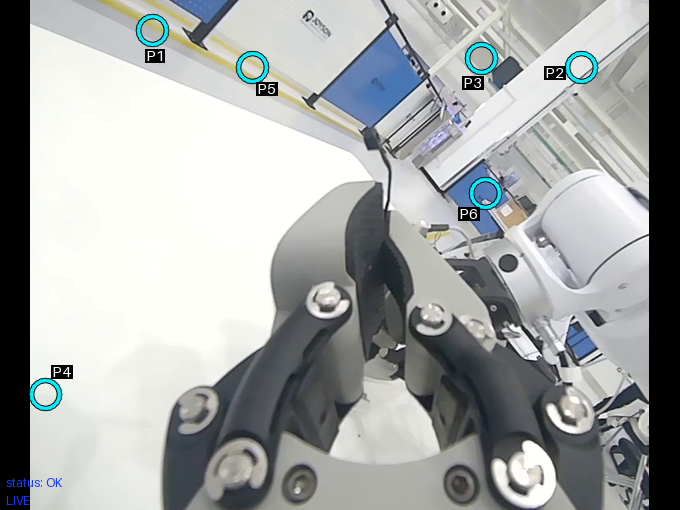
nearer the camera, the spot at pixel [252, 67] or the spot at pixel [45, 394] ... the spot at pixel [45, 394]
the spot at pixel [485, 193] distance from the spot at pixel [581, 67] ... 6.0 ft
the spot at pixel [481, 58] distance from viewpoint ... 17.8 ft
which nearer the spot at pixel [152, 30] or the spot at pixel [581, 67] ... the spot at pixel [152, 30]
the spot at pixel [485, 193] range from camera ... 16.1 ft
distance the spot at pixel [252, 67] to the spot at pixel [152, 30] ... 2.8 ft
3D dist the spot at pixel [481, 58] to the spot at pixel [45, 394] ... 21.3 ft
